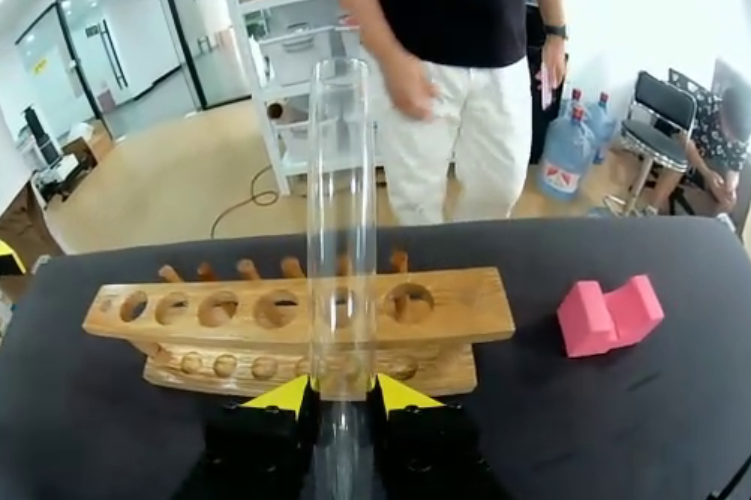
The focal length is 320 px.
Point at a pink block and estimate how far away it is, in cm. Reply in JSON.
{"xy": [586, 322], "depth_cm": 16.5}
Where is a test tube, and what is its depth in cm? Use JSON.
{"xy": [339, 127], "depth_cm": 10.4}
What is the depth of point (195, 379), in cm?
19.3
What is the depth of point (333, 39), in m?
1.034
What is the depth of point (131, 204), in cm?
186.4
